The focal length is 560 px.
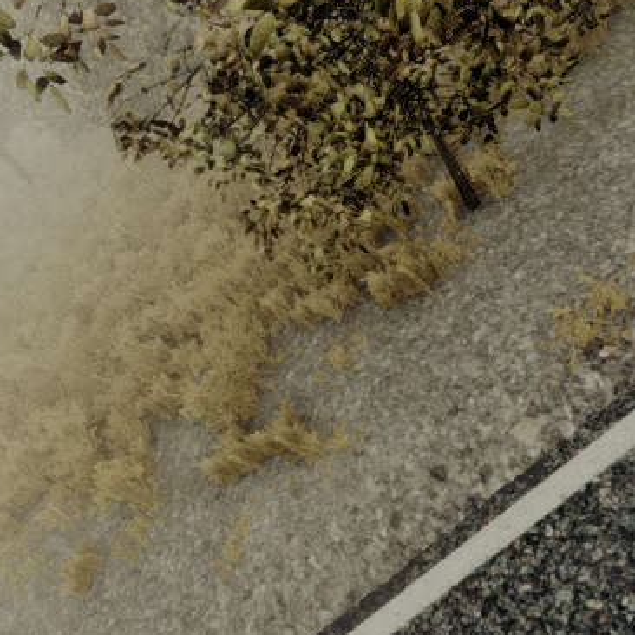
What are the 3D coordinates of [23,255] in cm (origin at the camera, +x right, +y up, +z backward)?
(-689, 146, -1322)

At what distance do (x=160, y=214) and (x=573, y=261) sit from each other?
6809 mm

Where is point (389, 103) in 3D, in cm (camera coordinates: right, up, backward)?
(37, 108, -277)

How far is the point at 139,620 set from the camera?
14.9 feet

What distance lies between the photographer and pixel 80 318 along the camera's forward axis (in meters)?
8.69

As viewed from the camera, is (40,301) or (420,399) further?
(40,301)

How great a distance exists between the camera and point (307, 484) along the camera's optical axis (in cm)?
433

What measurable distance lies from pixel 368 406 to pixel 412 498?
2.97 feet

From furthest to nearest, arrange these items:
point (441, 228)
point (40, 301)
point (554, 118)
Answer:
point (40, 301), point (441, 228), point (554, 118)

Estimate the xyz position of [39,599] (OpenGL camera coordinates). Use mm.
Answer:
(-2693, -2729, -5508)

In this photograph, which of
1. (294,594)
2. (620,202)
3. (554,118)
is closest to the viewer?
(554,118)

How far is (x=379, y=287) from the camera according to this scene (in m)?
4.85

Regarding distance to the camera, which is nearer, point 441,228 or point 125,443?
point 441,228

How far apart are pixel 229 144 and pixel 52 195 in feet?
46.8

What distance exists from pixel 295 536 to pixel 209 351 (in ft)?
7.53

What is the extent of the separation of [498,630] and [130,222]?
8.89 meters

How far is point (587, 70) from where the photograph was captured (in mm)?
5286

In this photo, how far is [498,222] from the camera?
477cm

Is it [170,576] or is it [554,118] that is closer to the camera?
[554,118]

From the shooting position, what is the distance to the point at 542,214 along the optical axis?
4525mm

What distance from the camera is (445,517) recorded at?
3.46 metres

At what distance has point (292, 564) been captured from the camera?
3989 mm

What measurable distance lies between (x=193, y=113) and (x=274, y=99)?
416 inches
